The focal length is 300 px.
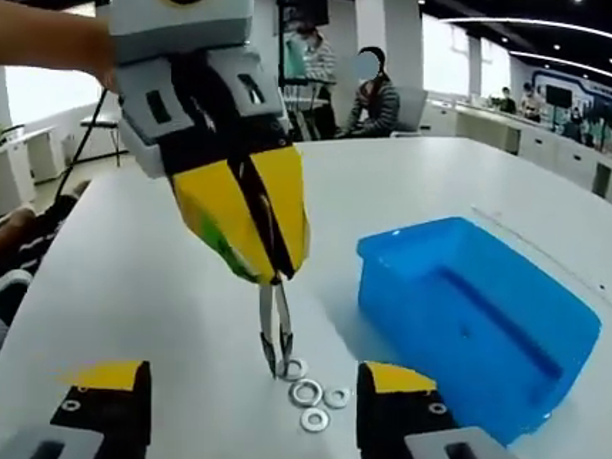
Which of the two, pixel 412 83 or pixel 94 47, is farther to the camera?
pixel 412 83

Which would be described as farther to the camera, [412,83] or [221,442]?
[412,83]

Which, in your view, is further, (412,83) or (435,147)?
(412,83)

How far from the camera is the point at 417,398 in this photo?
0.078 metres

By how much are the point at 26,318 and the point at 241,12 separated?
28.7 centimetres

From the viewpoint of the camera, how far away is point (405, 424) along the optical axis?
0.217 feet

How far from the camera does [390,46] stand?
11.425ft

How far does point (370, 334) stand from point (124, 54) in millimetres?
226

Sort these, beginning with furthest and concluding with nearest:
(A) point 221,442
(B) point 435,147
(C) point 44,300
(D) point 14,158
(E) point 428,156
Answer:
(D) point 14,158
(B) point 435,147
(E) point 428,156
(C) point 44,300
(A) point 221,442

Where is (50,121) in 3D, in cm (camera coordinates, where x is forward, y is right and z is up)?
(296.6, -359.7, 160.7)

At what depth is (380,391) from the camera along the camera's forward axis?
0.085 m

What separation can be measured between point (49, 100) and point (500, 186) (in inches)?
195.30

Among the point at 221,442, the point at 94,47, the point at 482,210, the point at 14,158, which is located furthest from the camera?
the point at 14,158

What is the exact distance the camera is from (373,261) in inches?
7.56

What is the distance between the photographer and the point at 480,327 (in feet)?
0.647

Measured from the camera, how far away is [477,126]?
268.4 cm

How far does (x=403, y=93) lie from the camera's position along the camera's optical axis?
6.691ft

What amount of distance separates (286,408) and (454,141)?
962 millimetres

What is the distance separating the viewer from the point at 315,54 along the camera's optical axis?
6.194ft

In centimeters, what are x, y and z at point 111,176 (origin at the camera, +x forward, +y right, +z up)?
(51.0, -38.7, 11.1)

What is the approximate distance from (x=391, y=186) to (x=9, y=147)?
3395 mm

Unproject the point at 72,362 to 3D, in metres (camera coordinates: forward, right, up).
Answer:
(0.145, -0.156, -0.094)

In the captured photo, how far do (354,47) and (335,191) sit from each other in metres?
4.878
